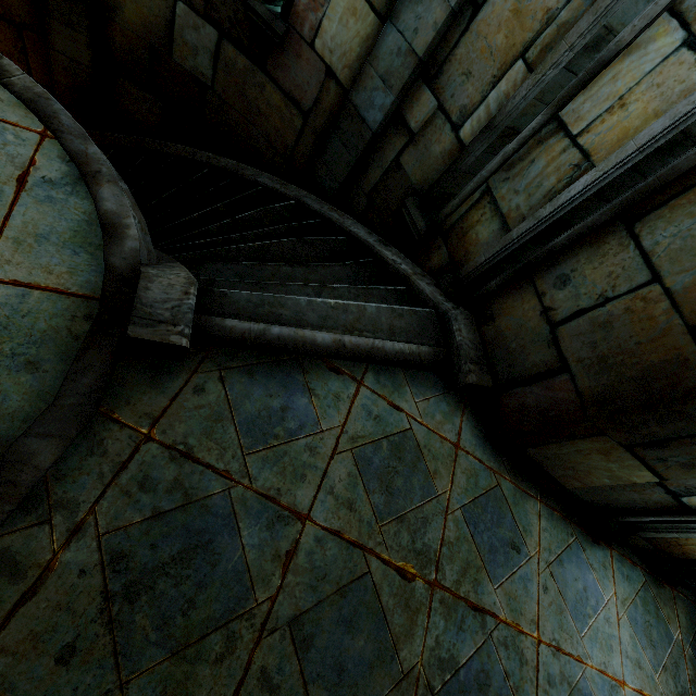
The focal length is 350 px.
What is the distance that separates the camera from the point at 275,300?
232cm

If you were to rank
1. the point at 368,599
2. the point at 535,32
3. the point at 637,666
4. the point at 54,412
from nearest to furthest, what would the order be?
the point at 54,412 < the point at 368,599 < the point at 535,32 < the point at 637,666

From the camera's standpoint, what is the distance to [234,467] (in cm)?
184

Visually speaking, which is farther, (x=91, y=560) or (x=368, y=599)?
(x=368, y=599)

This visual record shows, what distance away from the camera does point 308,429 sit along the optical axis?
2.13m

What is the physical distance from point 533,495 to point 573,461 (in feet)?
1.72

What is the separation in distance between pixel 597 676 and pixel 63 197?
4.68 meters

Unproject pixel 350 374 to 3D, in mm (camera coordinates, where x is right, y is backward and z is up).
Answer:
(19, -2453, -188)

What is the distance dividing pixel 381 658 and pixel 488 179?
3.40 meters

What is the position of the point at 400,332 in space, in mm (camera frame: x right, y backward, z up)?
(422, -2785, 126)

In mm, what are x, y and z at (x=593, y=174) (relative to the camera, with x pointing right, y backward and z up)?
(1595, -2264, 1128)

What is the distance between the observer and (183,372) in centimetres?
190

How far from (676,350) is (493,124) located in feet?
6.94

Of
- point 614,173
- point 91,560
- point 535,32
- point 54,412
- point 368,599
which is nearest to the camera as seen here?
point 91,560

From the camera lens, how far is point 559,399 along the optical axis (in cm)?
240

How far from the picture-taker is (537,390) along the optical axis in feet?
8.33

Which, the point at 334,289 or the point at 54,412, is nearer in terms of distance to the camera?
the point at 54,412

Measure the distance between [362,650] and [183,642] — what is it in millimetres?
899

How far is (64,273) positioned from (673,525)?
444 centimetres

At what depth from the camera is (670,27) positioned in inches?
77.1

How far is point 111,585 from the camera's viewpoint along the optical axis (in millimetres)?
1434

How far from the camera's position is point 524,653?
7.44 ft

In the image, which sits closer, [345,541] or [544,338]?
[345,541]
